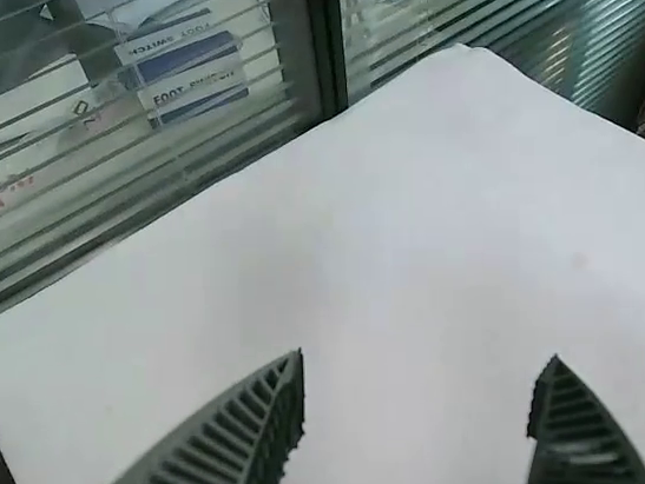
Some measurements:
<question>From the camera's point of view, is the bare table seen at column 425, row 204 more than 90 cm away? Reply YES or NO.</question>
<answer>NO.</answer>
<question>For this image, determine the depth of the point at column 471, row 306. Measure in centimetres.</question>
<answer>It's 41.2 cm away.</answer>
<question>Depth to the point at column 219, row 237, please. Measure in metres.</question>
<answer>Depth: 0.478 m.</answer>
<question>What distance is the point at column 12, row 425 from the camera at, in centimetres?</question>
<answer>Its depth is about 39.2 cm.</answer>
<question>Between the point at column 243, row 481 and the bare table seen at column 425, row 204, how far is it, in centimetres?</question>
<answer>Close to 40.8 cm.</answer>
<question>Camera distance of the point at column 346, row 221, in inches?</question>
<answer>Approximately 18.6 in.</answer>
